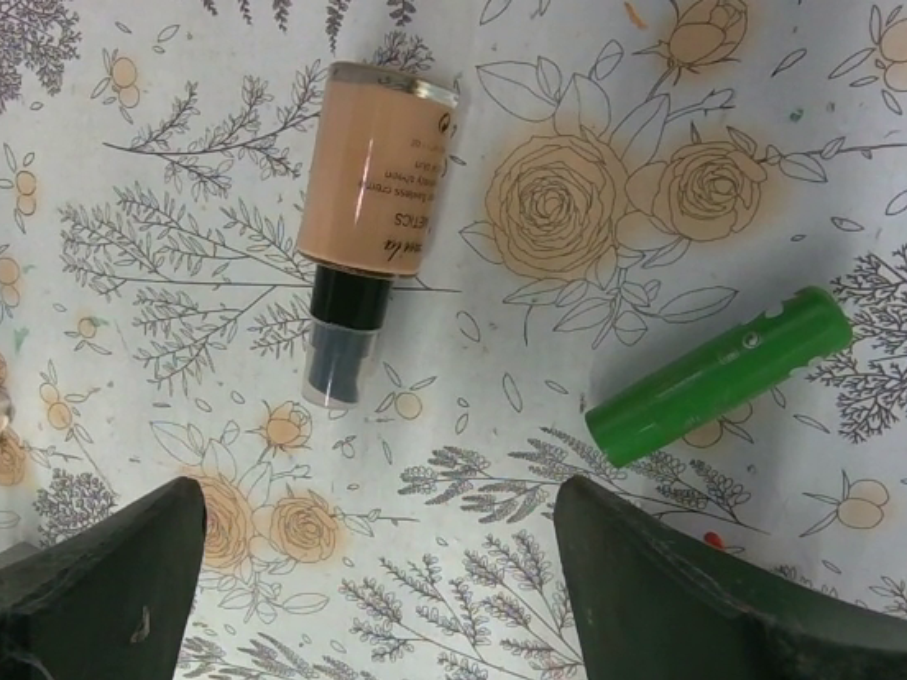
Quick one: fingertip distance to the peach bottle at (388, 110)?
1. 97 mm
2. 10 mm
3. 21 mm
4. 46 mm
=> 1. 97 mm
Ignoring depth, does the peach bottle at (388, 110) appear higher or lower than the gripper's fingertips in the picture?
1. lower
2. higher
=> 2. higher
